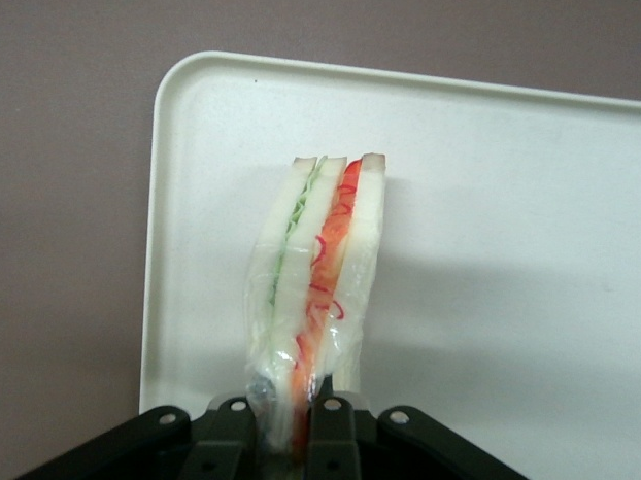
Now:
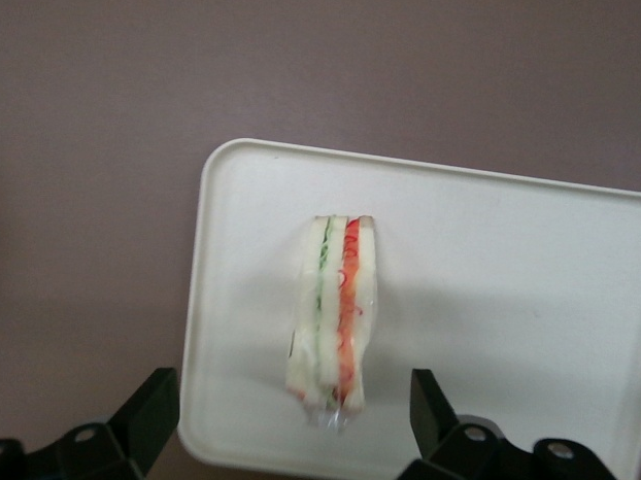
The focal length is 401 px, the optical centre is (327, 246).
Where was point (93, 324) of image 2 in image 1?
[21, 312]
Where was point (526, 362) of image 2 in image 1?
[592, 350]
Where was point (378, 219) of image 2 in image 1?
[394, 163]
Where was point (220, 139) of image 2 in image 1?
[178, 55]
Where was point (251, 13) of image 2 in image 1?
out of view
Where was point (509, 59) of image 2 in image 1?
out of view
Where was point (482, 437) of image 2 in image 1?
on the gripper
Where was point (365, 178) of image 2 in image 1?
[377, 106]
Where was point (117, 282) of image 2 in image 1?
[51, 256]
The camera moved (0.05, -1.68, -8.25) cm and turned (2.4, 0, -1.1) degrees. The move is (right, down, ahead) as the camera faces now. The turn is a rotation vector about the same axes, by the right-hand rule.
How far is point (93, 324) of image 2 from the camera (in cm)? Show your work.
Match in image 1: (21, 312)
Lens distortion: small
Without the rotation = (21, 312) rotated by (-2.4, 0, 1.1) degrees = (17, 323)
Disparity in x = 17 - 93 = -76 px
Pixels from centre = 17 - 327 = -310 px
Depth = (focal length × move right - pixels from centre × move ahead) / disparity = (401 × 0.05 - (-310) × (-8.25)) / (-76) = (20.05 - 2557.5) / (-76) = -2537.45 / (-76) = 33.4 cm
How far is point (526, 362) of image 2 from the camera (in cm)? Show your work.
Match in image 1: (592, 350)
Lens distortion: small
Without the rotation = (592, 350) rotated by (-2.4, 0, 1.1) degrees = (593, 373)
Disparity in x = 593 - 526 = 67 px
Pixels from centre = 593 - 327 = 266 px
Depth = (focal length × move right - pixels from centre × move ahead) / disparity = (401 × 0.05 - 266 × (-8.25)) / 67 = (20.05 - (-2194.5)) / 67 = 2214.55 / 67 = 33.1 cm
